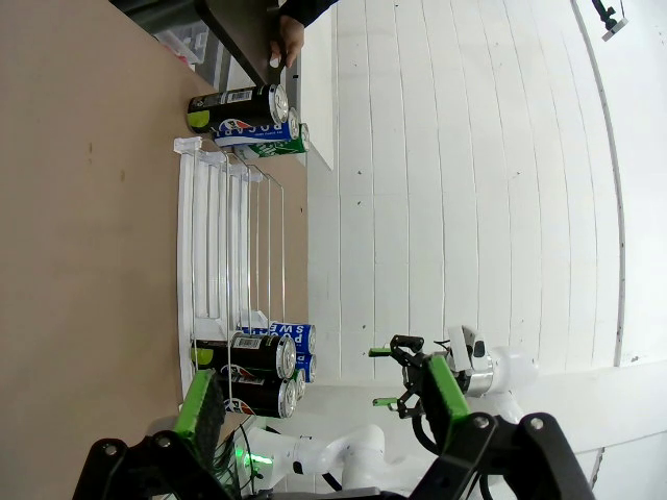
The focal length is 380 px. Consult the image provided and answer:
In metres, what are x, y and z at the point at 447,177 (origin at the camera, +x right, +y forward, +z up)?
(0.672, 2.091, 0.441)

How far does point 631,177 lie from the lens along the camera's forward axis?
1863 mm

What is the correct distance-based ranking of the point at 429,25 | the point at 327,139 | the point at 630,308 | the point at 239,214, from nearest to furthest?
the point at 239,214 → the point at 327,139 → the point at 630,308 → the point at 429,25

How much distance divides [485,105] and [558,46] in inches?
30.41

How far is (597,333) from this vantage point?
6.106ft

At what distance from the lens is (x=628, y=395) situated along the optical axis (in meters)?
1.73

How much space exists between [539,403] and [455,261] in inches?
39.20

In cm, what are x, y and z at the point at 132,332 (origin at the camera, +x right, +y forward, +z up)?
(-22.3, 38.0, -8.9)

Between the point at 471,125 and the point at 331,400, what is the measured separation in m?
1.83

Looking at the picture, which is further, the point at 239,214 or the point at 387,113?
the point at 387,113

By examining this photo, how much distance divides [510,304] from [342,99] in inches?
62.16

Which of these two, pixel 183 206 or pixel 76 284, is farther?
pixel 183 206

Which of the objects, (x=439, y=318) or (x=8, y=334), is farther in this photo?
(x=439, y=318)

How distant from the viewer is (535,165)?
1991 millimetres

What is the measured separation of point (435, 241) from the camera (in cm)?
209.8

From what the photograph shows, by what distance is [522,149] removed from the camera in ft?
6.58

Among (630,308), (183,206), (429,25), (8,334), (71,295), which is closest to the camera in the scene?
(8,334)

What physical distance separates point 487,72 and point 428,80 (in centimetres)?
38.5

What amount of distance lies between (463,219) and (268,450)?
1.64 m

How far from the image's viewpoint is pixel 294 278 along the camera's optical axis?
39.52 inches

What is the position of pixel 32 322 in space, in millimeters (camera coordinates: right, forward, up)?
(-252, 244, -58)

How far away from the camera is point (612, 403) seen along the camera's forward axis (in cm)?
174.7

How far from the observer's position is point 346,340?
7.057ft
